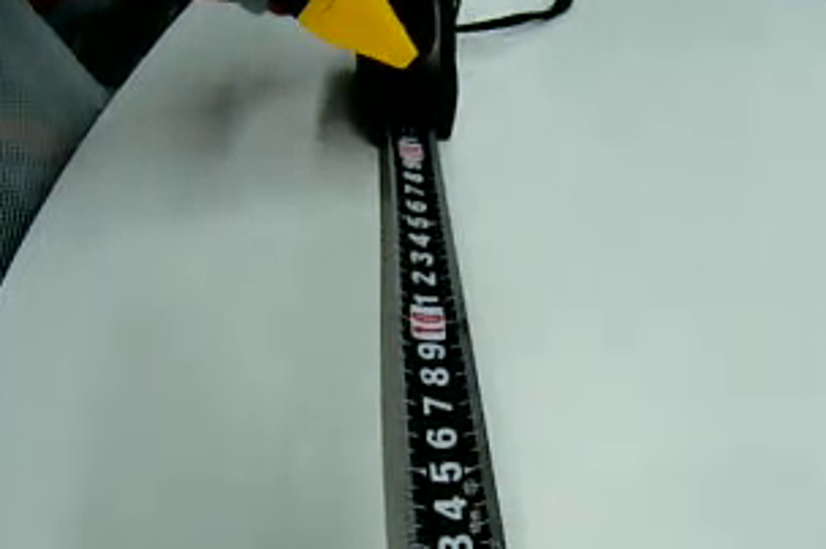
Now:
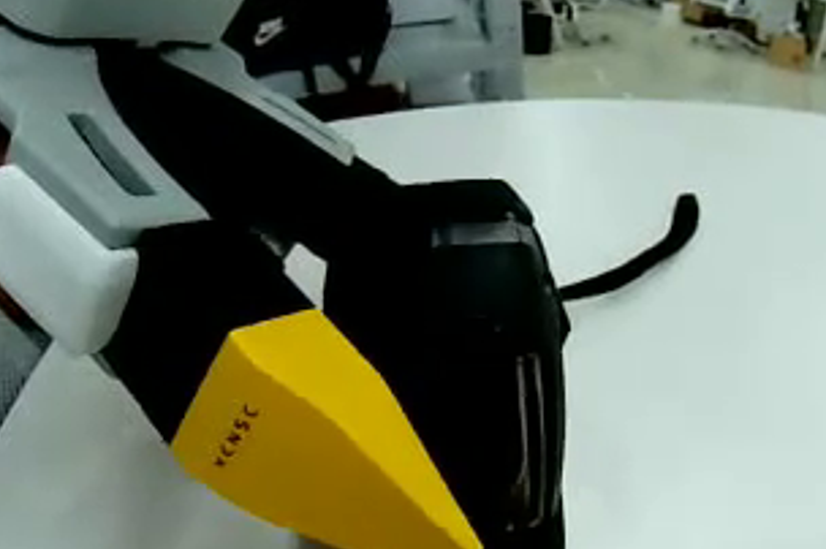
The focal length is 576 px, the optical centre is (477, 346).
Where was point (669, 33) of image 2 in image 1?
out of view
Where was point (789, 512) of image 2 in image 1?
[600, 124]
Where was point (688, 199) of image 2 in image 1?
out of view
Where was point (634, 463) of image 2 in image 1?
[507, 99]
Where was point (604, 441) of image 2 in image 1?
[490, 92]
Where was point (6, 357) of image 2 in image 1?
[84, 103]
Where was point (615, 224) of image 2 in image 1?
[515, 8]
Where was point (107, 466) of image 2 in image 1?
[183, 128]
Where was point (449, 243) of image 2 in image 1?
out of view
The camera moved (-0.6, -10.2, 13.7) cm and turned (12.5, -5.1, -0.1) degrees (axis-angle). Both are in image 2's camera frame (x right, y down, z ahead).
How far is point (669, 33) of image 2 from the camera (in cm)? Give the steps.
Same point in image 1: out of view, so can't triangulate
Depth by eye ~ 368.5 cm
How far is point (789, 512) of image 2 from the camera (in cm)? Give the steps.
Same point in image 1: (600, 124)
Lens distortion: too large to triangulate
Depth by eye ~ 15.0 cm
